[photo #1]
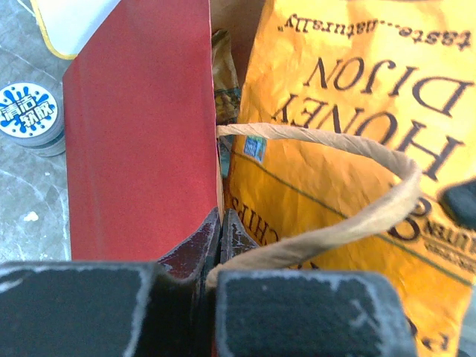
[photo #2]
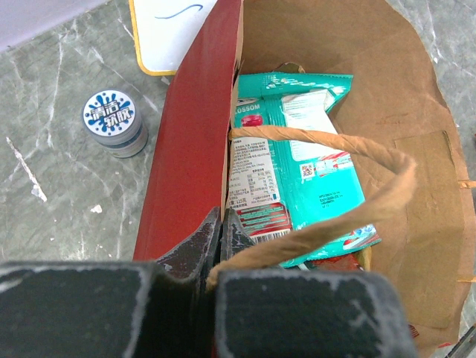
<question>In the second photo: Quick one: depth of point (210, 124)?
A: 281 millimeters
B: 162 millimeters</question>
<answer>B: 162 millimeters</answer>
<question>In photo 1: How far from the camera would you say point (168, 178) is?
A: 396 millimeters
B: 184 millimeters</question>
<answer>B: 184 millimeters</answer>
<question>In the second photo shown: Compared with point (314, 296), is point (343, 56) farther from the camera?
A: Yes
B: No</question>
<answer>A: Yes</answer>
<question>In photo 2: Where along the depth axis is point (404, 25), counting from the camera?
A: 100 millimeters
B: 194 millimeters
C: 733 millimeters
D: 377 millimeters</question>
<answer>B: 194 millimeters</answer>
